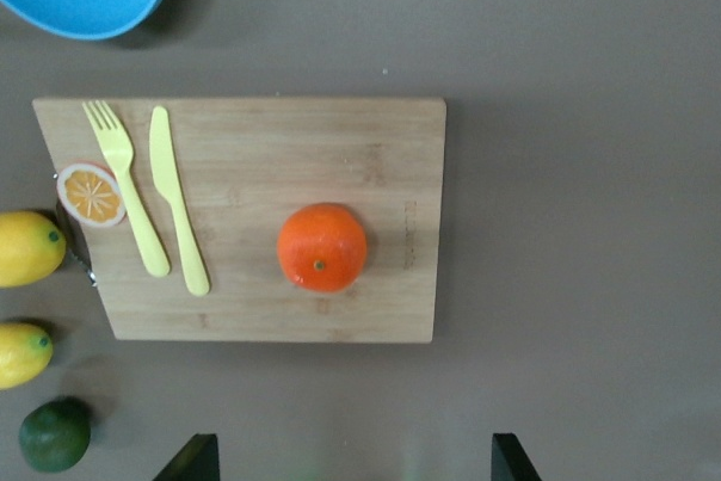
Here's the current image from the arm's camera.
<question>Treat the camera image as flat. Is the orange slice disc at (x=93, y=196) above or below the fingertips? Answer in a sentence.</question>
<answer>The orange slice disc at (x=93, y=196) appears above the fingertips in the camera image.</answer>
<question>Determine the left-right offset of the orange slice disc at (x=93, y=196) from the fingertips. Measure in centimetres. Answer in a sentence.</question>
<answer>Lining my fingers up with the orange slice disc at (x=93, y=196) takes a sideways move of 24.5 cm left.</answer>
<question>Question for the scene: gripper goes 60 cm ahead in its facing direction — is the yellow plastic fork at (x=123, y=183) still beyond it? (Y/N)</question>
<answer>N</answer>
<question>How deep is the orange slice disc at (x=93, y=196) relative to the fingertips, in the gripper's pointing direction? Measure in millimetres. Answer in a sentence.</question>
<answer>The approach-axis offset between the TCP and the orange slice disc at (x=93, y=196) is 246 mm.</answer>
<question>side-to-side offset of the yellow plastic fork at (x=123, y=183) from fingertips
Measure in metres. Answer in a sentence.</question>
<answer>The side-to-side move that centers the gripper on the yellow plastic fork at (x=123, y=183) is 0.213 m left.</answer>
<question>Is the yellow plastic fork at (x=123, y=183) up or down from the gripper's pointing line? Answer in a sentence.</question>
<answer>For pointing at the yellow plastic fork at (x=123, y=183), the required vertical shift in the end effector's frame is up.</answer>
